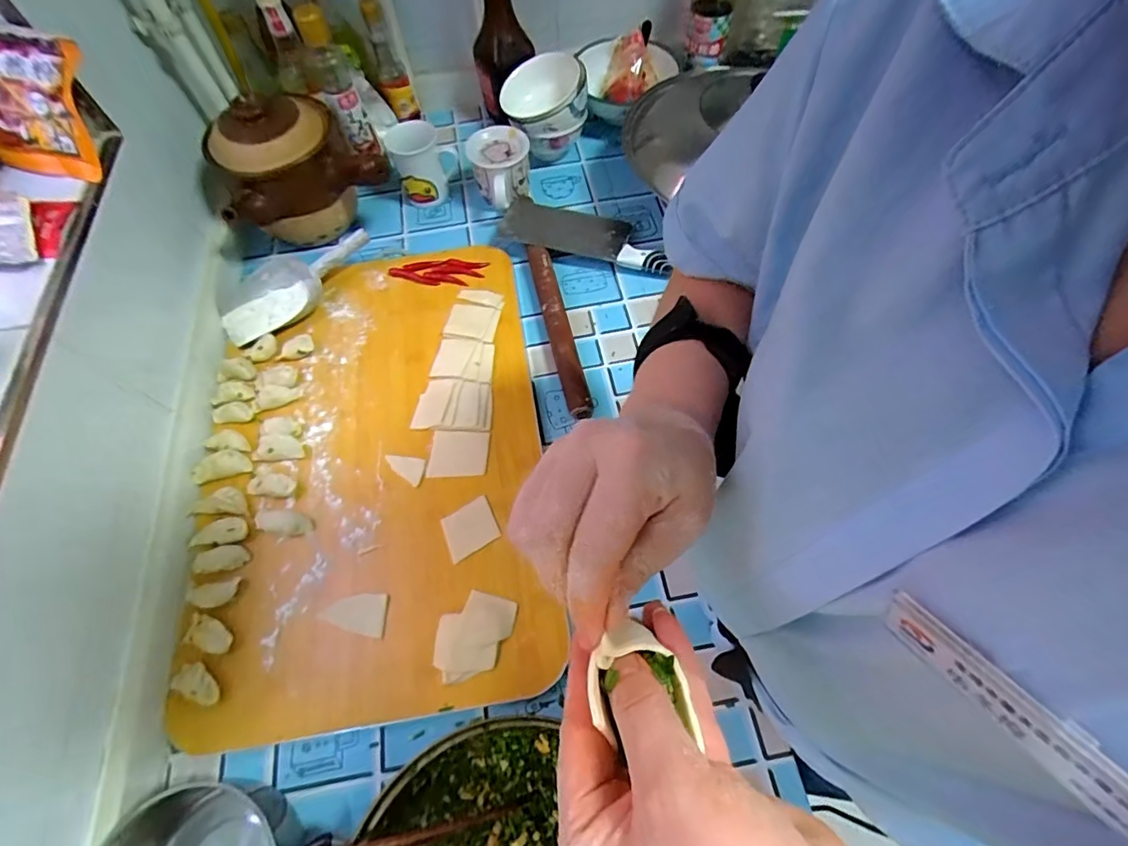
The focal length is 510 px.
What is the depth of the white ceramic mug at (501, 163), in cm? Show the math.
Opposite edges: (500, 125), (500, 212)
Real span ≈ 12.9 cm
Span in pixels = 212 − 125 = 87 px
Depth = focal length × real span / span in pixels = 510 × 12.9 / 87 = 75.6 cm
